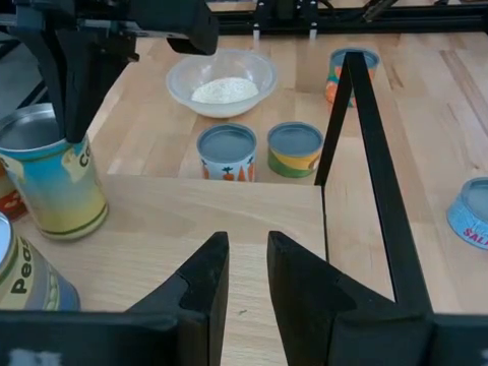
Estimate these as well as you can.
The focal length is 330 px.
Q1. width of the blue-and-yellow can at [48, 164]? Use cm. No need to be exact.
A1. About 7 centimeters

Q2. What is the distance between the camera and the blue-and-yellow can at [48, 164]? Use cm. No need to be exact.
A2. About 24 centimeters

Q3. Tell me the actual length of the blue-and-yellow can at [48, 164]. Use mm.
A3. About 117 millimeters

